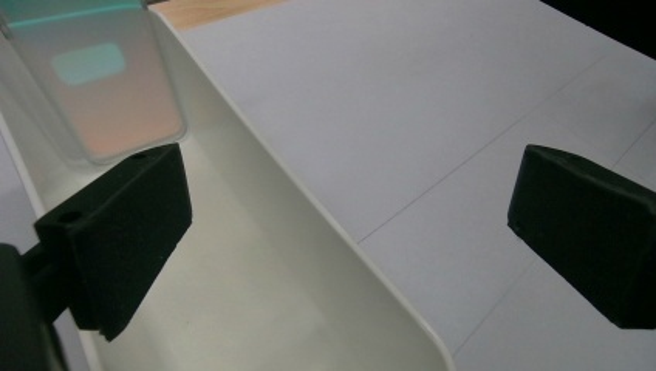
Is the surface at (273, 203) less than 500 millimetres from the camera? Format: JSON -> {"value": true}
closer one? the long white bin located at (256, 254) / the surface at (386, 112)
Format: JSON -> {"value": "long white bin located at (256, 254)"}
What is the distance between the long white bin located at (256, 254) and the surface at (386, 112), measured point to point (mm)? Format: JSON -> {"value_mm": 189}
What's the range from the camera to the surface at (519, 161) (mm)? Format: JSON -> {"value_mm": 313}
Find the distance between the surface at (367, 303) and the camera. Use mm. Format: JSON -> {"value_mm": 149}
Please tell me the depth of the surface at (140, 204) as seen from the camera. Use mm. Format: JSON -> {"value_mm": 71}
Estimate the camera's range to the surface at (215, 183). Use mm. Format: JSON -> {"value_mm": 254}
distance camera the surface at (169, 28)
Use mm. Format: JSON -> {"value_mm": 205}
